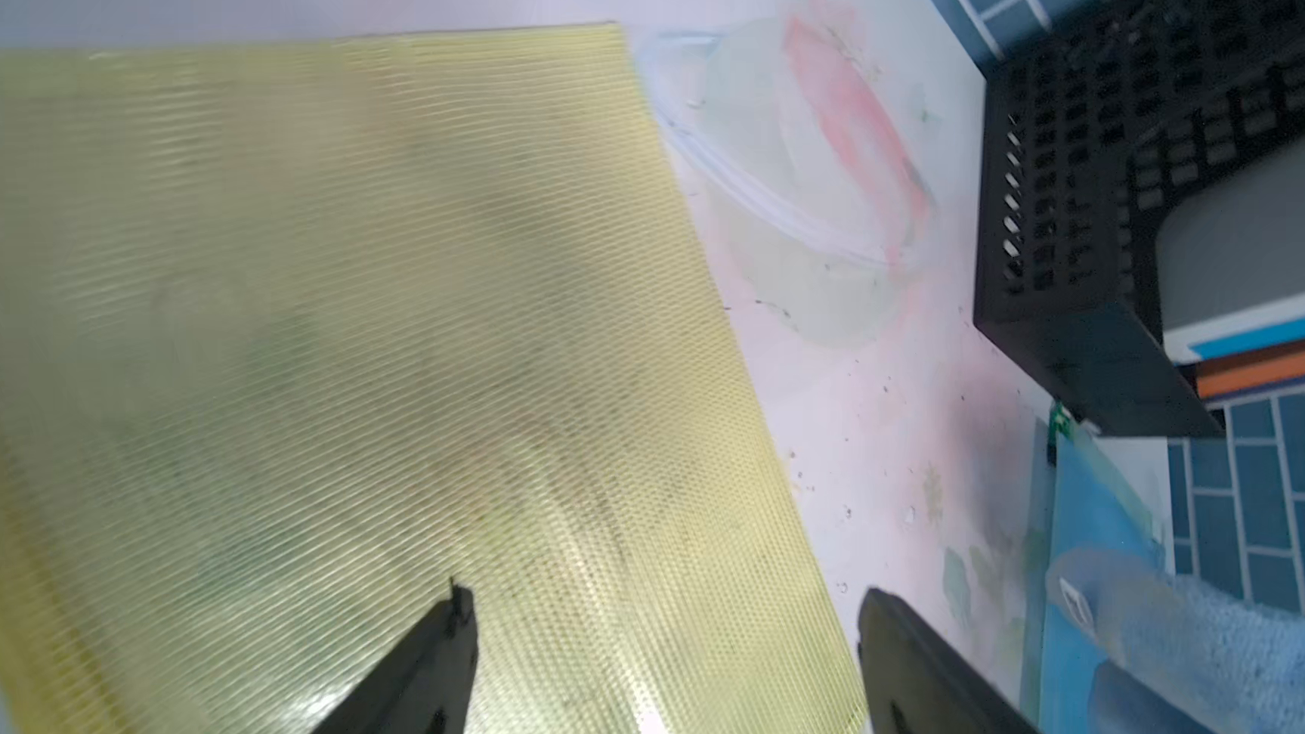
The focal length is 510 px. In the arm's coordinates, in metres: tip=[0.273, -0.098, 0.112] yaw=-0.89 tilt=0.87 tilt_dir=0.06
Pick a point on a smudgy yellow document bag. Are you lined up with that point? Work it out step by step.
Smudgy yellow document bag: pixel (310, 301)
Where the gripper would land, going straight down: (499, 524)
Offset right in the picture ≈ -0.062 m
Offset up in the picture ≈ 0.066 m
Picture right, in the arm's axes = (cos(yaw), sin(yaw)) = (cos(-0.89), sin(-0.89)) = (0.629, -0.777)
Picture up, in the arm's axes = (-sin(yaw), cos(yaw)) = (0.777, 0.629)
Move = offset right * picture right + offset up * picture up = -0.062 * (0.629, -0.777) + 0.066 * (0.777, 0.629) = (0.012, 0.090) m
New position = tip + move = (0.273, -0.098) + (0.012, 0.090) = (0.285, -0.008) m
Length of the move = sqrt(0.012^2 + 0.090^2) = 0.091 m
Lined up (within 0.02 m)? 0.091 >= 0.02, so no
